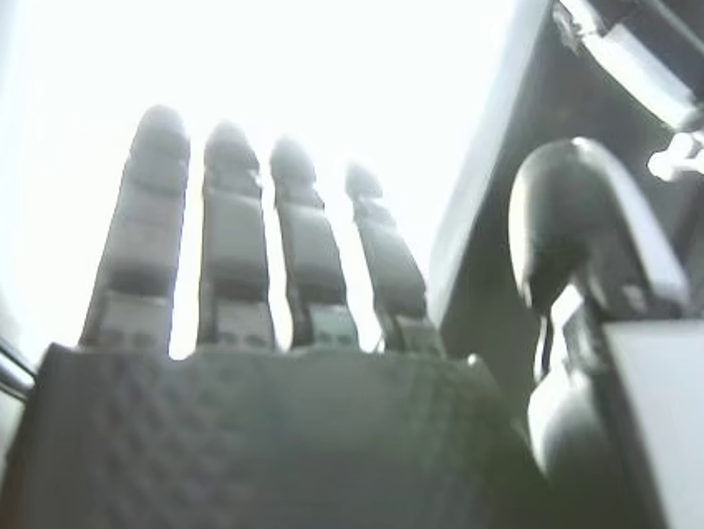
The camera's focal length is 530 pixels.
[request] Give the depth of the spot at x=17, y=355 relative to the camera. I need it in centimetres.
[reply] Its depth is about 44 cm.
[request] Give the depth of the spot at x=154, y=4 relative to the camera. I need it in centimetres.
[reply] Its depth is about 38 cm.
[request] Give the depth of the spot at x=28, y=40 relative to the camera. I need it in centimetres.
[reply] Its depth is about 34 cm.
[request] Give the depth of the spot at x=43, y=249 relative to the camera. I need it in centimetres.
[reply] Its depth is about 42 cm.
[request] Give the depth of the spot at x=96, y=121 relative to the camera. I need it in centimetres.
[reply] Its depth is about 39 cm.
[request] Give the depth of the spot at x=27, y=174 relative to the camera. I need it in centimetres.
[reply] Its depth is about 38 cm.
